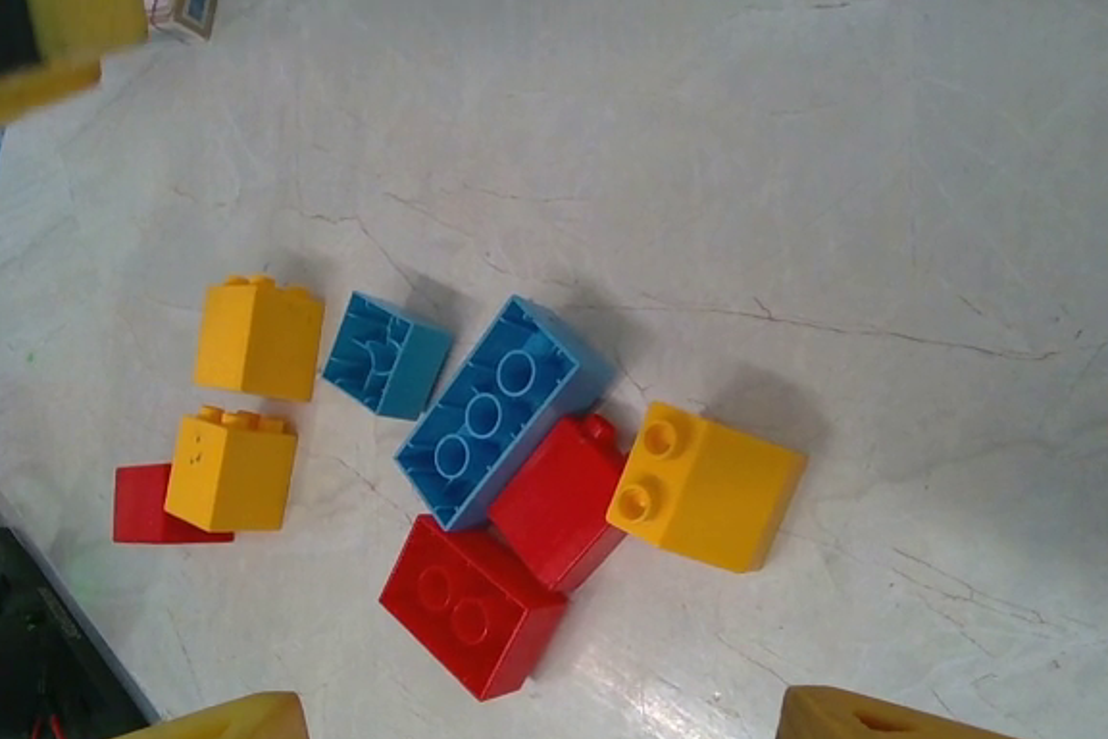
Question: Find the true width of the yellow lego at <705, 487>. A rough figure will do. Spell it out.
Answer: four centimetres

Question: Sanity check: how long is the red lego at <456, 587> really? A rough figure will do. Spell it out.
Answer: five centimetres

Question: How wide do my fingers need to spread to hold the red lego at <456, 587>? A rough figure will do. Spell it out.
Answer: four centimetres

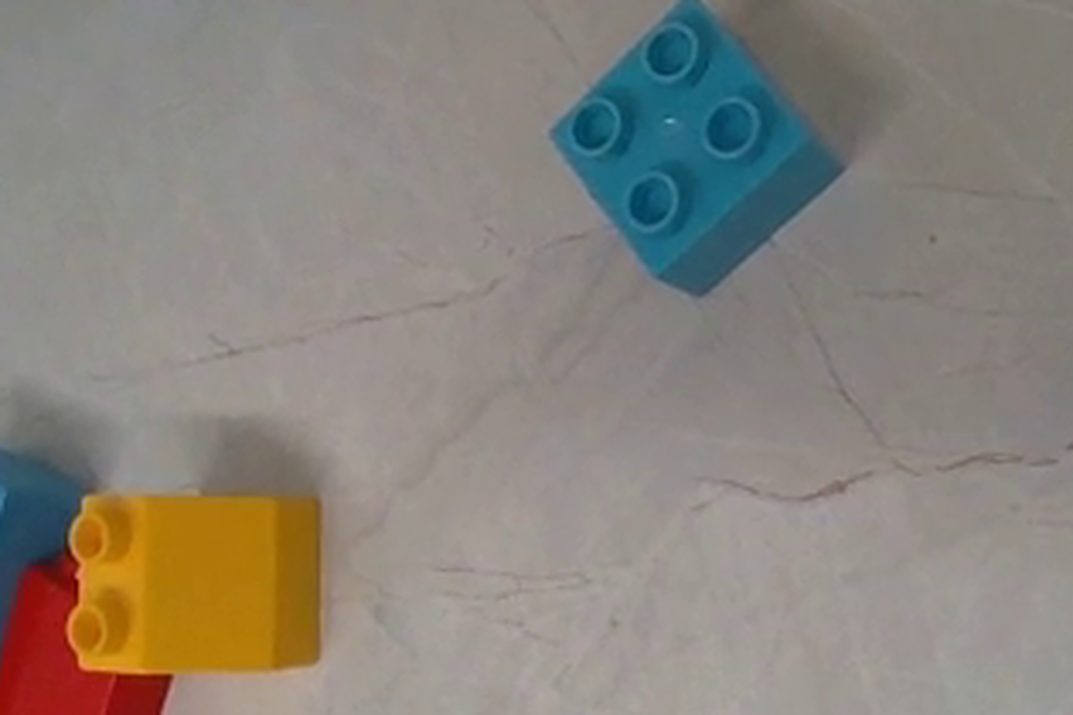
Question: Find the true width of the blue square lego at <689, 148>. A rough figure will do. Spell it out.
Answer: three centimetres

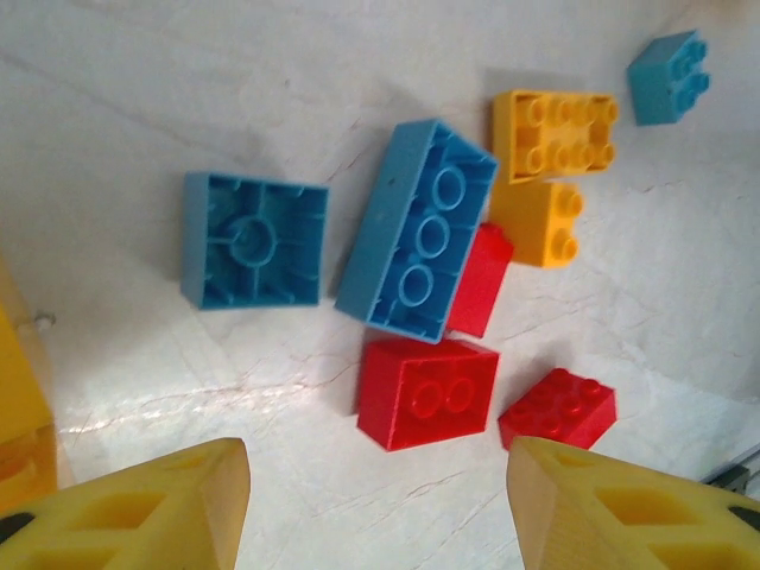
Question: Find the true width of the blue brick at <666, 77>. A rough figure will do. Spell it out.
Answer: four centimetres

